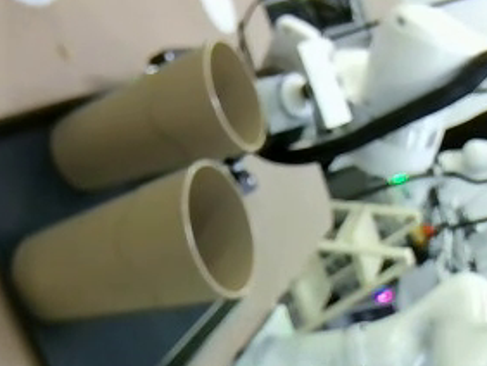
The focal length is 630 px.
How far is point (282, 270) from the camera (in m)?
0.85
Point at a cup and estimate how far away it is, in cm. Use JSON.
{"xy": [164, 246], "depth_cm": 35.5}
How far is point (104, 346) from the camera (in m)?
0.50
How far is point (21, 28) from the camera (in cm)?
47.9
